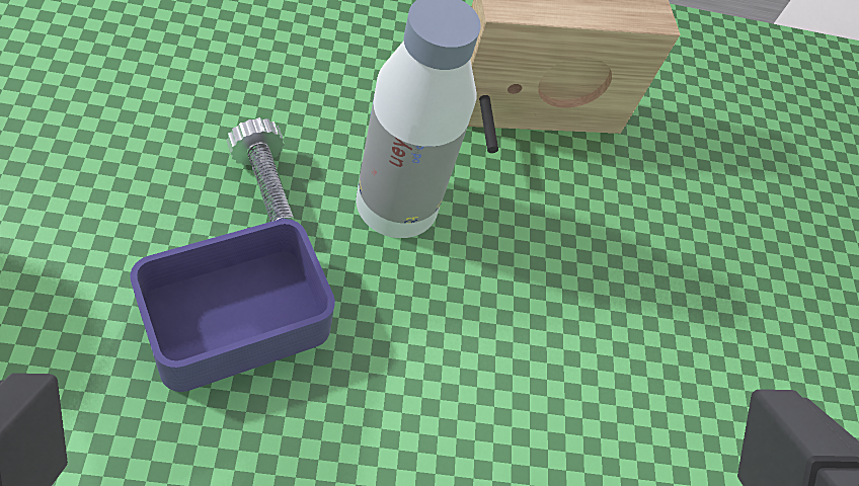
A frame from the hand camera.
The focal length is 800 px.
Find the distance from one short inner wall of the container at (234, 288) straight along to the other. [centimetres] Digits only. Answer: 7.6
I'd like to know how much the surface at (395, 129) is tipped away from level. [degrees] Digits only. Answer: 90
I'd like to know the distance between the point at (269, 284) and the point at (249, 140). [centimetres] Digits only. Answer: 7.7
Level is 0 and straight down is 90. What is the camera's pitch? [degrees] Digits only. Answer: 57
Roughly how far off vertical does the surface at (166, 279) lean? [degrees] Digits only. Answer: 1
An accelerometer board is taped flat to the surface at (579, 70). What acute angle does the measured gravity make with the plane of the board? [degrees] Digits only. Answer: 0
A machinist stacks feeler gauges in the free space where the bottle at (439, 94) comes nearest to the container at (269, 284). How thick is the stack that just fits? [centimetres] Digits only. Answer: 4.1
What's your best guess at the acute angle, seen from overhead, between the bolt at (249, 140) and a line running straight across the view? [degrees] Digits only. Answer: 68
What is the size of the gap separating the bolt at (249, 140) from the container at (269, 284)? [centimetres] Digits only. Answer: 0.6
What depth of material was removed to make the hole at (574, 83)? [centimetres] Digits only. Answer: 0.6
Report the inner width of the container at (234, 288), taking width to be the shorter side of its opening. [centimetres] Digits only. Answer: 5.1
